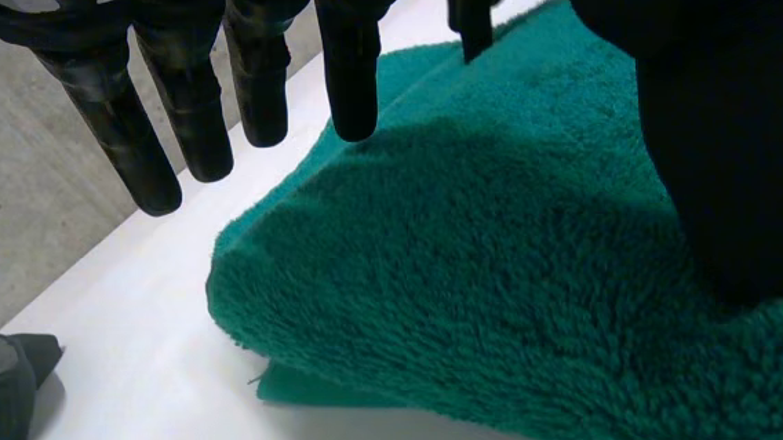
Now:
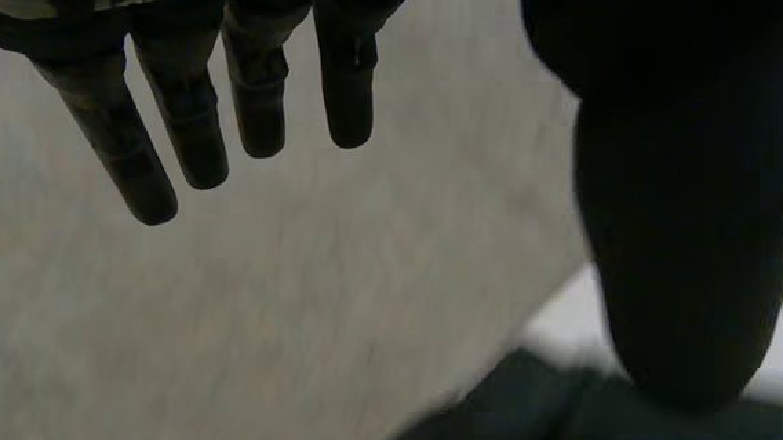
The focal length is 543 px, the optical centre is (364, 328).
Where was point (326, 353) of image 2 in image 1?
out of view
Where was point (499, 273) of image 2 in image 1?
[46, 202]
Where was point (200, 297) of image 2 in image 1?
out of view
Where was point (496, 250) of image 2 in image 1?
[40, 177]
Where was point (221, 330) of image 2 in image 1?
out of view
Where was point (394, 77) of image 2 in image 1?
out of view
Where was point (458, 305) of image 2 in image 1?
out of view
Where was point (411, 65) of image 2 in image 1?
out of view
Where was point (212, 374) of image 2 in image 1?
out of view
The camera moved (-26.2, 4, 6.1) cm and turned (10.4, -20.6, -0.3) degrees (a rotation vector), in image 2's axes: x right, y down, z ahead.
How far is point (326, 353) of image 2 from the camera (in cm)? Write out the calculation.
Match in image 1: out of view, so can't triangulate
Depth ≈ 56.3 cm
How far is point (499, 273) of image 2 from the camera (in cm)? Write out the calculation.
Match in image 1: (46, 202)
Lens distortion: small
With the camera's turn undone = (46, 202) rotated by (-10.4, 20.6, 0.3) degrees = (275, 312)
Parallax in x = 275 - 499 = -224 px
Pixels from centre = 275 - 364 = -89 px
Depth = (focal length × move right - pixels from centre × move ahead) / parallax = (543 × (-26.2) - (-89) × 6.1) / (-224) = (-14226.6 - (-542.9)) / (-224) = -13683.7 / (-224) = 61.1 cm
